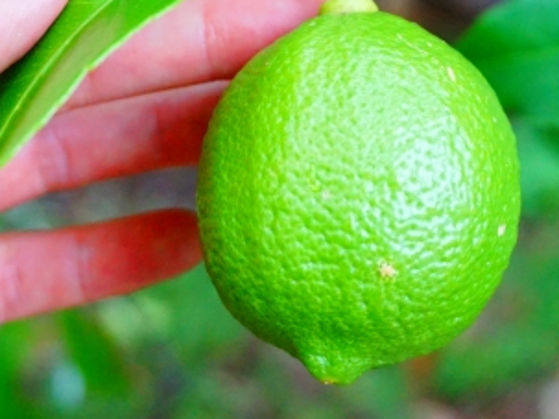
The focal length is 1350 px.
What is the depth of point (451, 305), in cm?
24.8
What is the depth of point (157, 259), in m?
0.356
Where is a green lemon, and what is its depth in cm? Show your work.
Position in the image: (356, 194)
Opposite edges: (338, 383), (375, 13)
Apparent size = √((375 − 338)² + (383 − 13)²) = 372 px
True size ≈ 6.7 cm
Distance = focal length × true size ÷ apparent size = 1350 × 6.7 ÷ 372 = 24.3 cm
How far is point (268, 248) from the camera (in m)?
0.241
